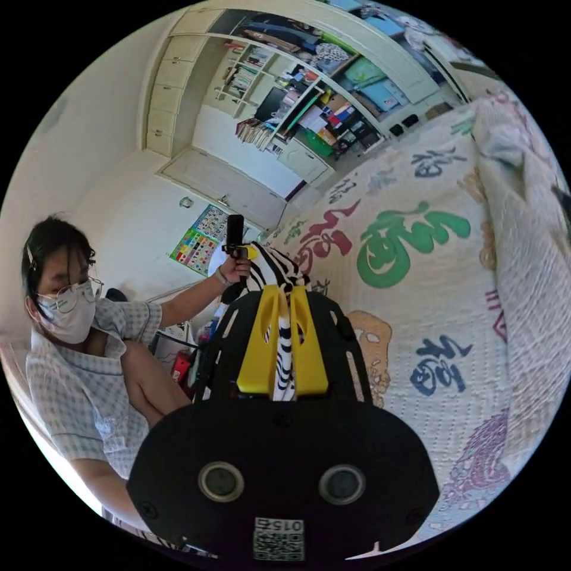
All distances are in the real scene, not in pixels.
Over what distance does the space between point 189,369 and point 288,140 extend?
2.53 meters

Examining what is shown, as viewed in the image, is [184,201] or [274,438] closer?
[274,438]

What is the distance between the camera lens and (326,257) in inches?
12.72

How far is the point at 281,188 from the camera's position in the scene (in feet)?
8.52

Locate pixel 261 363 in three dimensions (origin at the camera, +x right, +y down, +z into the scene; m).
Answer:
(-0.010, 0.032, 0.067)

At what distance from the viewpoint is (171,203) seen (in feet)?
5.69

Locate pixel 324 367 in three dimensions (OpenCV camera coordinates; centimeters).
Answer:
(1.7, 3.3, 6.5)

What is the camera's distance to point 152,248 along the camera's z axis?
1558 millimetres

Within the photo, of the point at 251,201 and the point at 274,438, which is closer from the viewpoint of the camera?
the point at 274,438

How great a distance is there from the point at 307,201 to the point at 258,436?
90.06 inches

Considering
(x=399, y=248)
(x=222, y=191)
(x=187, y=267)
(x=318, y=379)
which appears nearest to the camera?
(x=318, y=379)

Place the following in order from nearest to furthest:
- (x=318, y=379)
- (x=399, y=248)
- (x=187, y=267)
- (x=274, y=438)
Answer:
(x=274, y=438) → (x=318, y=379) → (x=399, y=248) → (x=187, y=267)

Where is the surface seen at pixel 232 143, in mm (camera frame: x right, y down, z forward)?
(-791, -2218, 1898)

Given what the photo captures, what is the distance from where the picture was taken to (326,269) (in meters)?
0.31

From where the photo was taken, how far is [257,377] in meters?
0.06

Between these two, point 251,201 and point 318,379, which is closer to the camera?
point 318,379

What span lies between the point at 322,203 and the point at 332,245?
0.23 m

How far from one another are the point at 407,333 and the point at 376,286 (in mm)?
77

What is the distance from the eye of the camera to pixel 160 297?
1535 mm

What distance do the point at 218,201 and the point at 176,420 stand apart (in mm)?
2589

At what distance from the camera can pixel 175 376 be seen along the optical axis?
4.123ft

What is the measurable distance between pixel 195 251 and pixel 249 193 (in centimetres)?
134.0

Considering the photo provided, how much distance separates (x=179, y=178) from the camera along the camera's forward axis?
181.3cm
